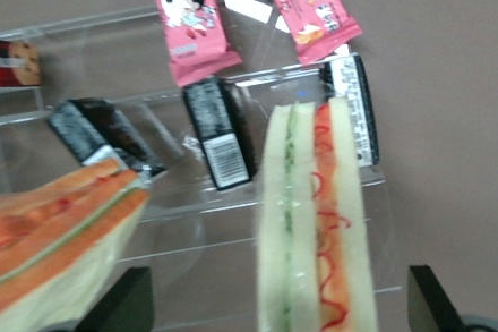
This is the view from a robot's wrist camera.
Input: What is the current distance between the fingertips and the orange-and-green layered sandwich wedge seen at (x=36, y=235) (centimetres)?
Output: Approximately 13.7 centimetres.
